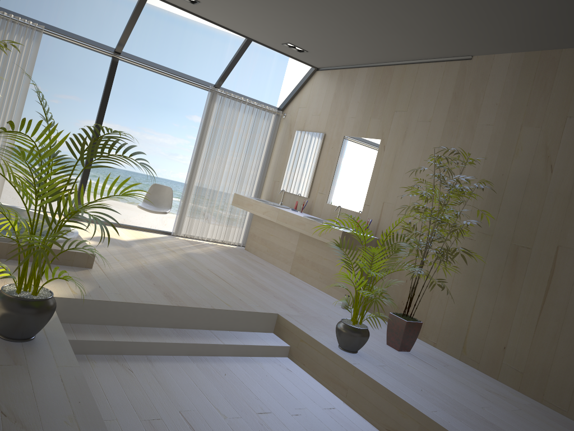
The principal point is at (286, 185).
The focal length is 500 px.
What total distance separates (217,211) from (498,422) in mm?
4672

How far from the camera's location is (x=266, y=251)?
6.78m

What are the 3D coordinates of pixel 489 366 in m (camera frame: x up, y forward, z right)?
(-1.47, 4.05, 1.66)

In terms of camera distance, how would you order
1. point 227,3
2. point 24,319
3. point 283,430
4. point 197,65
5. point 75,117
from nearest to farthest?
point 24,319
point 283,430
point 227,3
point 75,117
point 197,65

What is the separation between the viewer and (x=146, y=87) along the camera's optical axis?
16.2 m

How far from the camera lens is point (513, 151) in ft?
14.0

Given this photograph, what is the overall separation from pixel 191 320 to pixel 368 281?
2212 millimetres

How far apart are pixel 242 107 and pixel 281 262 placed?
7.35ft

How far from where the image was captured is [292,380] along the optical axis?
3578mm

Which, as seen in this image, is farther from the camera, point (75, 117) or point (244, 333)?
point (75, 117)

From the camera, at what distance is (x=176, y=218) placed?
6.72 metres

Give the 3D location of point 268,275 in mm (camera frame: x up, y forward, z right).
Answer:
(-1050, 5789, -213)

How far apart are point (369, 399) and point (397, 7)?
305 cm

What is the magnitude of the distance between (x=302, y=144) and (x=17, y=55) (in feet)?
11.7

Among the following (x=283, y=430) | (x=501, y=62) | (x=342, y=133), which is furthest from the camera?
(x=342, y=133)

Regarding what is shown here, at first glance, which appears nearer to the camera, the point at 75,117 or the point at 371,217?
the point at 371,217

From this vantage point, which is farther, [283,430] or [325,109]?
[325,109]

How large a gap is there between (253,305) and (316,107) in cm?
331

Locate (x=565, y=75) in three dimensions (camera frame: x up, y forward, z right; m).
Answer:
(0.90, 4.05, 2.27)

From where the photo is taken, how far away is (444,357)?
14.0ft

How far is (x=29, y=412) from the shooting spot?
6.29 ft

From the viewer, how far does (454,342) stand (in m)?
4.35

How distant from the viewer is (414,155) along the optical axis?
5.17 m
